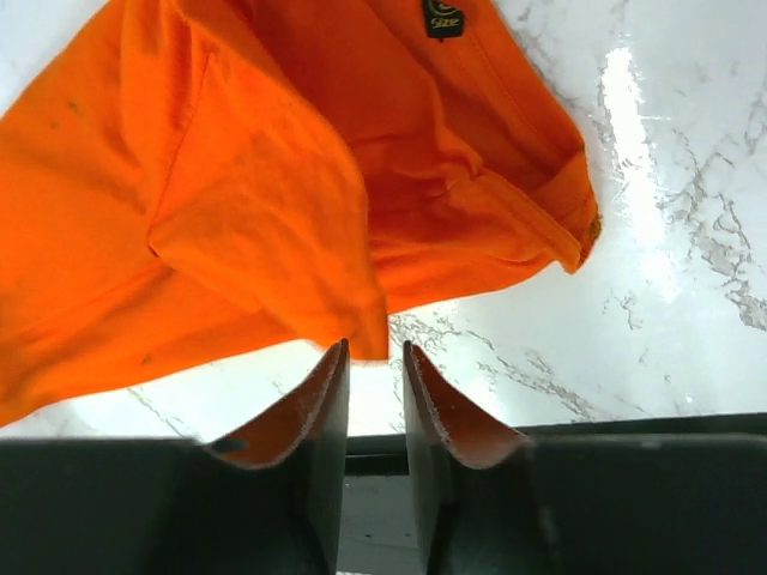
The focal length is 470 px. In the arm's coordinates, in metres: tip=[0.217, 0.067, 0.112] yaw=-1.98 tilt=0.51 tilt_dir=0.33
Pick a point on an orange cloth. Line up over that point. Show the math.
Orange cloth: pixel (235, 176)
Where the gripper would land: (440, 253)
Gap right in the picture ≈ -0.103 m
Gap up in the picture ≈ 0.028 m
Picture right, in the arm's axes = (cos(yaw), sin(yaw)) = (cos(-1.98), sin(-1.98)) = (-0.398, -0.917)
Picture up, in the arm's axes = (-sin(yaw), cos(yaw)) = (0.917, -0.398)
Move = gap right * picture right + gap up * picture up = -0.103 * (-0.398, -0.917) + 0.028 * (0.917, -0.398) = (0.067, 0.083) m
New position = tip + move = (0.217, 0.067) + (0.067, 0.083) = (0.284, 0.150) m
Length of the move = sqrt(0.067^2 + 0.083^2) = 0.107 m
Lined up already (within 0.02 m)? 0.107 >= 0.02, so no
